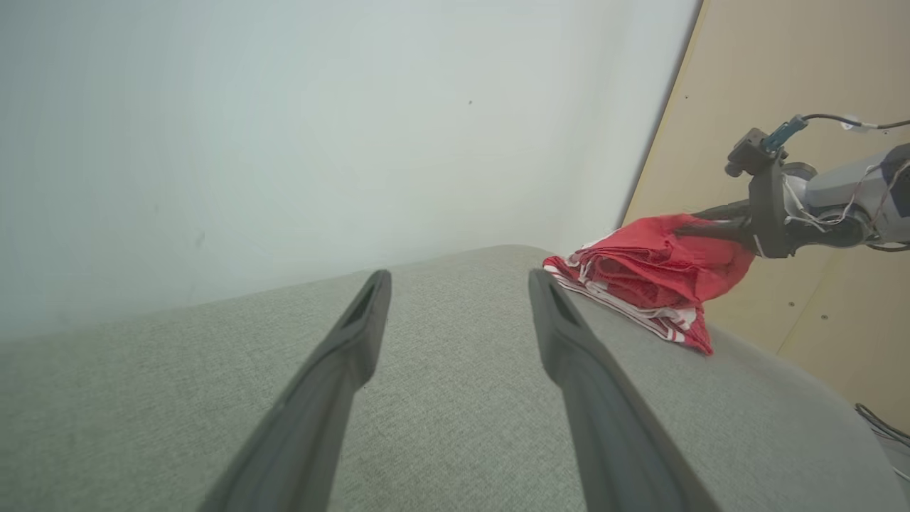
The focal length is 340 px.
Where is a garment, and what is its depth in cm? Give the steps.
Location: (645, 271)
Endpoints: (624, 314), (675, 215)
Apparent span = √((675 − 624)² + (314 − 215)²) = 111 px
True span ≈ 12.4 cm
Distance from the camera = focal length × true span / apparent span = 340 × 12.4 / 111 = 38.0 cm
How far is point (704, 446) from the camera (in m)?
0.227
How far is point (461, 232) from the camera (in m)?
0.696
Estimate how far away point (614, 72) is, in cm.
83.2
